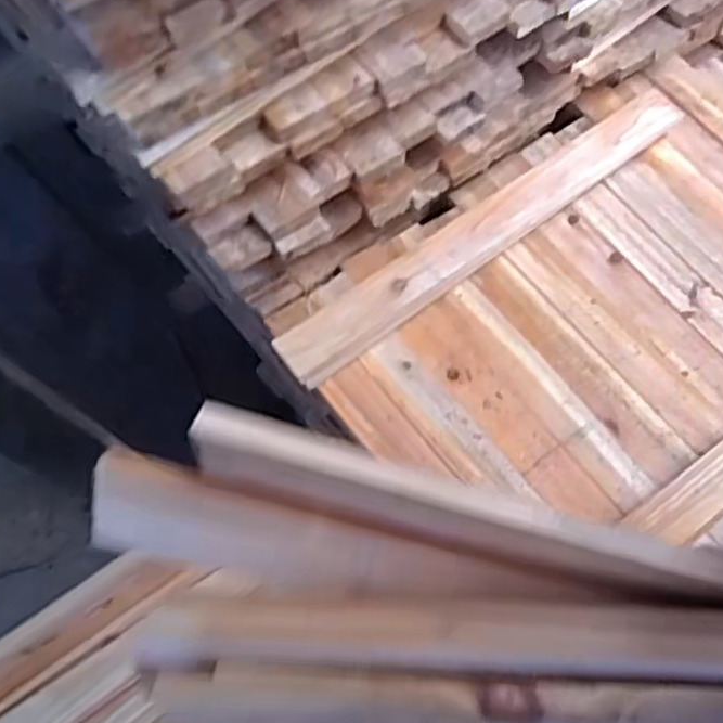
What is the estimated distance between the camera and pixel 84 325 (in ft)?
4.597

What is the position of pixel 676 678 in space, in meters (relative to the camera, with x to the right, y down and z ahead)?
(0.157, 0.158, 0.293)

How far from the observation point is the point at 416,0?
0.661m

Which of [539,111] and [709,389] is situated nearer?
[709,389]

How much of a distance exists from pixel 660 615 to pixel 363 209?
544mm

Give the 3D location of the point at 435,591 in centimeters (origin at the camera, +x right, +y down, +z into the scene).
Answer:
(4.4, 13.6, 37.8)

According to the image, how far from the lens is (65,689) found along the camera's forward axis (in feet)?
2.485

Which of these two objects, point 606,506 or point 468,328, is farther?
point 468,328

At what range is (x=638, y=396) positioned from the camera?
26.47 inches

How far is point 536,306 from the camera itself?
73.8 centimetres

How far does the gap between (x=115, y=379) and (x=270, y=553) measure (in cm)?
104.4

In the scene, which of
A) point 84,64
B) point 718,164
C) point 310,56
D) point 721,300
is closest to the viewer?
point 84,64

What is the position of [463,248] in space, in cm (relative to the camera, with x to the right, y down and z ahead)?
(11.5, -11.4, 73.9)

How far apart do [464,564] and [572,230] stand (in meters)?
0.517

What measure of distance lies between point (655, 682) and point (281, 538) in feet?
0.724

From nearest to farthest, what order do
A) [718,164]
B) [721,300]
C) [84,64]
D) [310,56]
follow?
[84,64]
[310,56]
[721,300]
[718,164]

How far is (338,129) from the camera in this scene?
686mm

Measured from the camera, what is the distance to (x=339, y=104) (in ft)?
2.221

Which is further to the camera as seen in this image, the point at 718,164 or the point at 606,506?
the point at 718,164

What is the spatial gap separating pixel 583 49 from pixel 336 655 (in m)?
0.708

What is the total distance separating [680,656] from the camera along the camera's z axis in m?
0.303

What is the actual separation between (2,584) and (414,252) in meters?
0.874

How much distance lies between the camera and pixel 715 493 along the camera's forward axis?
1.906 ft
